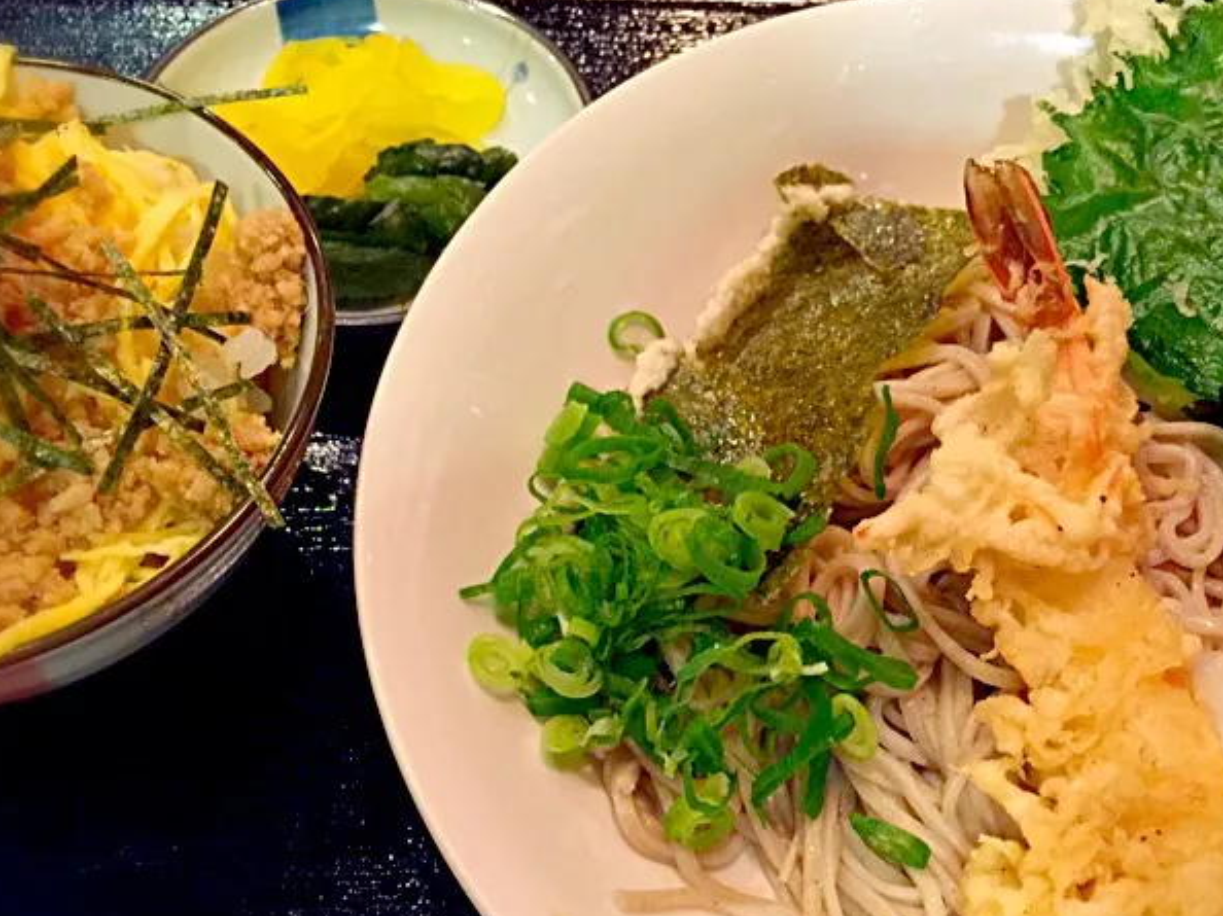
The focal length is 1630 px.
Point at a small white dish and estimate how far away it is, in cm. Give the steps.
Location: (406, 19)
Edges: (188, 36), (583, 81)
Size in the image = √((583 - 188)² + (81 - 36)²) = 398 px
True size ≈ 9.0 cm
Depth = focal length · true size / size in the image = 1630 · 9.0 / 398 = 36.9 cm
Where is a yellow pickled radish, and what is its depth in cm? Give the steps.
Location: (361, 108)
Edges: (225, 120), (501, 87)
Size in the image = √((501 - 225)² + (120 - 87)²) = 278 px
True size ≈ 6.0 cm
Depth = focal length · true size / size in the image = 1630 · 6.0 / 278 = 35.2 cm
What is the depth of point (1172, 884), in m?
0.244
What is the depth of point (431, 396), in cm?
28.0
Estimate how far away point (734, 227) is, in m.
0.323
